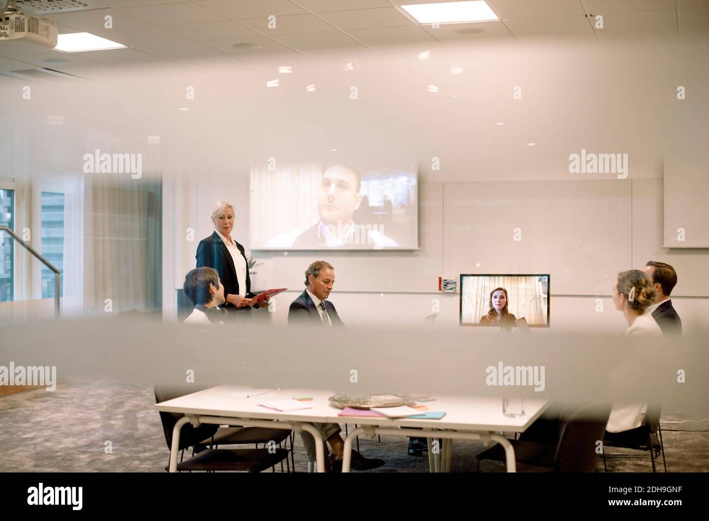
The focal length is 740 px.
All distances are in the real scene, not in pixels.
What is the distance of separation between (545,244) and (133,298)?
226 centimetres

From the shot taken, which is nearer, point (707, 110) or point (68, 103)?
point (707, 110)

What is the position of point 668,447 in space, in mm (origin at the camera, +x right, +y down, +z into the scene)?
(1923, 1143, 4496)

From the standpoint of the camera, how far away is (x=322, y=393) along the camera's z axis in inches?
149

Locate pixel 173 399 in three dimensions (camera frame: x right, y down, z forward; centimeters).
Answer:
(-86, 66, 351)

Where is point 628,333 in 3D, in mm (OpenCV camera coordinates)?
(1318, 351, 3543)

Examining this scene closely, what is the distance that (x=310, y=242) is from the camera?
148 inches

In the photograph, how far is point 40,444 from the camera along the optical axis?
4.49m

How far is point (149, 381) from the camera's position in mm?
4102

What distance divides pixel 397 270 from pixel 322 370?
2.22 feet

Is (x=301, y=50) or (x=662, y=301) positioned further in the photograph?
(x=301, y=50)

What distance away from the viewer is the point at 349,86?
394cm

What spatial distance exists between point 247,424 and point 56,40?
256cm

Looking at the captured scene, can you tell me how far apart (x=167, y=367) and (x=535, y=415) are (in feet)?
6.59

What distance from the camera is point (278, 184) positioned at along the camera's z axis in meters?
3.89

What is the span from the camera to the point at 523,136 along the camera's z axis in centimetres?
371

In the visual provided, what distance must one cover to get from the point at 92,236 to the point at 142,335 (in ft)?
2.16

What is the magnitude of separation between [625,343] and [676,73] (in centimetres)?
133

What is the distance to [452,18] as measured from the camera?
12.8 feet

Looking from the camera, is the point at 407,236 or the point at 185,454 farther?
the point at 185,454

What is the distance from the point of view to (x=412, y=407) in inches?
132
